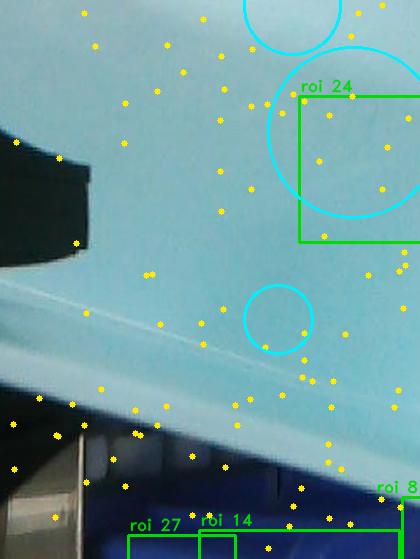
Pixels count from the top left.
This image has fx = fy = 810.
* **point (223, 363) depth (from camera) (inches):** 6.8
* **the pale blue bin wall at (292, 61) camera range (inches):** 7.6
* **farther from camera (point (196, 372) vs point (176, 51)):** point (176, 51)
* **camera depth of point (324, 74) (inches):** 7.7
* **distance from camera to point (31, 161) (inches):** 3.7
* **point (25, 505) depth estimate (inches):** 16.2
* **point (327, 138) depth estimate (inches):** 7.7
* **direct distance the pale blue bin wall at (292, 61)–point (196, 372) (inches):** 3.4
